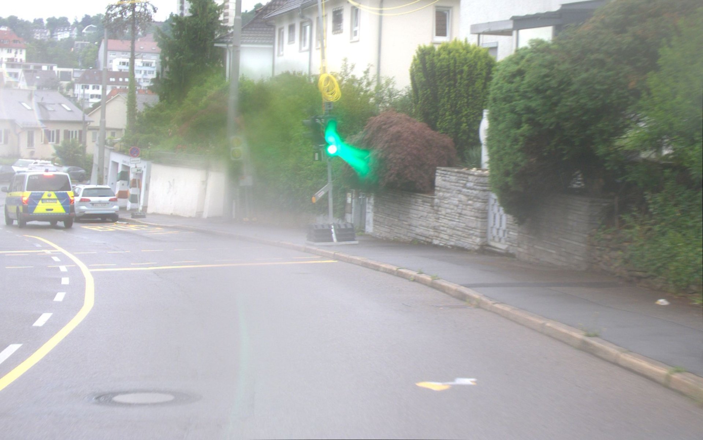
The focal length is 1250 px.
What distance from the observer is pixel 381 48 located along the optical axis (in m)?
48.2

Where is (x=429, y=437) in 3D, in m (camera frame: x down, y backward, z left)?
(1.34, -7.65, -0.49)

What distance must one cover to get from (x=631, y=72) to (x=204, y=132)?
40597 mm

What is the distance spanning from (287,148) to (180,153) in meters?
18.2

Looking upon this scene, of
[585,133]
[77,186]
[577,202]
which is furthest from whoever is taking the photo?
[77,186]

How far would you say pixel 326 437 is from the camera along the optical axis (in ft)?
25.5

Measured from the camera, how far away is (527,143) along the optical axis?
65.4ft

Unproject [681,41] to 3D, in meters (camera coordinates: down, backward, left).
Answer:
(-2.46, -17.90, -4.75)

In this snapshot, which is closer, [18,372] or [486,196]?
[18,372]

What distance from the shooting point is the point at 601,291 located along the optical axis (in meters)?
16.9

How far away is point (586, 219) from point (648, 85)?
2.91 meters

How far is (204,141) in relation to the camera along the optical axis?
5700cm

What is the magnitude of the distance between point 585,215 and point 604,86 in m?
2.67

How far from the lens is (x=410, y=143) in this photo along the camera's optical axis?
93.6 feet

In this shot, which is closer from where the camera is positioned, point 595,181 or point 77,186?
point 595,181

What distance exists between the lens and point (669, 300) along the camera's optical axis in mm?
15553

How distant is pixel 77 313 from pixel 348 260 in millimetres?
9737

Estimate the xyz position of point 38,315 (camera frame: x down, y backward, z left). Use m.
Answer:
(1.22, -15.41, 3.81)

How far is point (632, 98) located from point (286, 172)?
865 inches

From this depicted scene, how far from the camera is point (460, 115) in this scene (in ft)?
97.3

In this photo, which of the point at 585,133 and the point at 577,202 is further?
the point at 577,202

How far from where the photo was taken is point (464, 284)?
17903 millimetres

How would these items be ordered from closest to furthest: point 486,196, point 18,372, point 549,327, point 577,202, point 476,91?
point 18,372
point 549,327
point 577,202
point 486,196
point 476,91
